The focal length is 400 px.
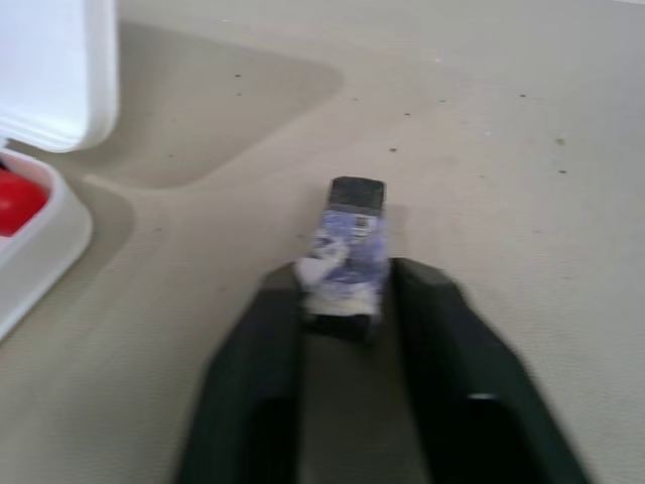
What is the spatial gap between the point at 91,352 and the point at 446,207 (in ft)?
0.33

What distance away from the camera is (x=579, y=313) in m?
0.10

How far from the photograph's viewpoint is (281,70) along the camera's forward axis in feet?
0.51

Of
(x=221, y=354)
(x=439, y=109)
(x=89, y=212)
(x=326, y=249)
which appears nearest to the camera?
(x=221, y=354)

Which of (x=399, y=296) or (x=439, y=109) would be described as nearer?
(x=399, y=296)

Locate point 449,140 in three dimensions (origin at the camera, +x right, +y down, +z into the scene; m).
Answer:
(0.044, -0.034, 0.132)

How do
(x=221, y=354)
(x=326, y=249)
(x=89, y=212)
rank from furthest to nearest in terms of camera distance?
(x=89, y=212) → (x=326, y=249) → (x=221, y=354)

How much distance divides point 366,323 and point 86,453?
61 mm

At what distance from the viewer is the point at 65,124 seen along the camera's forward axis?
0.331ft

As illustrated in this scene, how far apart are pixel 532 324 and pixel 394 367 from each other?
0.04 metres

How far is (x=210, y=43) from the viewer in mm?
164

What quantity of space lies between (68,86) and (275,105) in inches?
2.59

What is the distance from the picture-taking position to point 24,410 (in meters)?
0.08

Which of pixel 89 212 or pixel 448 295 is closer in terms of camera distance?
pixel 448 295

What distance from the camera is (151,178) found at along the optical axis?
12.3cm

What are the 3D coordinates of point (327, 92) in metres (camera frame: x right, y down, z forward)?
(0.004, -0.055, 0.146)

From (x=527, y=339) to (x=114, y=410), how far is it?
9.4 cm

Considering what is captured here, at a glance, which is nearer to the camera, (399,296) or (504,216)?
(399,296)

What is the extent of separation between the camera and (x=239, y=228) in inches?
4.39

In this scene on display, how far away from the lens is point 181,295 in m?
0.10

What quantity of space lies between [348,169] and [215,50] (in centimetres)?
8.4

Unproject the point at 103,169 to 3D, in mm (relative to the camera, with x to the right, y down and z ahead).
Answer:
(-67, -23, 124)

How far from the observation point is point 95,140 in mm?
107
